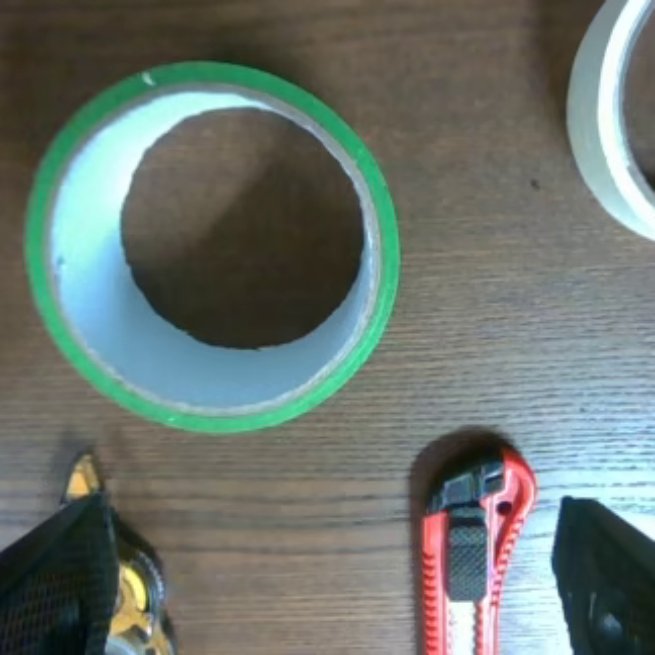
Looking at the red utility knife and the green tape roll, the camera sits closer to the green tape roll.
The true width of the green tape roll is 8.8 cm.
